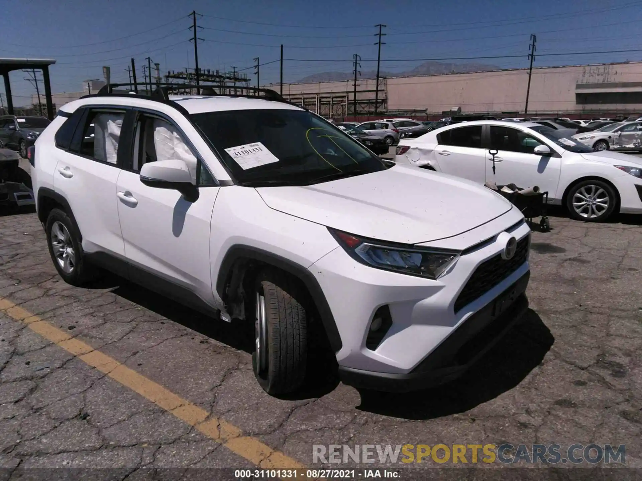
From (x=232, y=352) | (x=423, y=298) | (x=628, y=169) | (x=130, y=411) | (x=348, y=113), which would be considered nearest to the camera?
(x=423, y=298)

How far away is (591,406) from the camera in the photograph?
283 cm

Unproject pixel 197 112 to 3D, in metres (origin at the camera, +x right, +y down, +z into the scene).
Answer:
(-0.85, -0.89, 3.42)

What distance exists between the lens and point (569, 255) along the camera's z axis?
18.4 feet

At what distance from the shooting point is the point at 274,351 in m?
2.73

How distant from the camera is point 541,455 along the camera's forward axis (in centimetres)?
247

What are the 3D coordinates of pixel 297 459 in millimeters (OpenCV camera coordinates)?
(-116, 1096, 2477)

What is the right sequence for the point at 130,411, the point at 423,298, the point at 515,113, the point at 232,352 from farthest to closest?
1. the point at 515,113
2. the point at 232,352
3. the point at 130,411
4. the point at 423,298

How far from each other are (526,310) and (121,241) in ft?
9.62

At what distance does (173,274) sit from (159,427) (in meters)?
1.04

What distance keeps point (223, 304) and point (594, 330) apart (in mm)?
2777

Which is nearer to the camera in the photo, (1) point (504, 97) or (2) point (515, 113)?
(2) point (515, 113)

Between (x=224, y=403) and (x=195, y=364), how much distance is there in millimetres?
535

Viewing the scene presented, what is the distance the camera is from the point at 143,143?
12.2 ft

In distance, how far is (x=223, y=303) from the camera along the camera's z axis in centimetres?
308

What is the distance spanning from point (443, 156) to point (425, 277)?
638 cm

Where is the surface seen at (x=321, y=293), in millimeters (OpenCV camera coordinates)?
(3, 267, 2492)

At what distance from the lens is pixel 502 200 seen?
10.9 ft

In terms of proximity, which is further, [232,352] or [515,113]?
[515,113]

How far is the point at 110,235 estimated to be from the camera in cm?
385

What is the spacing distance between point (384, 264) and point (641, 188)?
604cm

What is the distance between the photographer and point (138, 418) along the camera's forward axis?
2787 mm
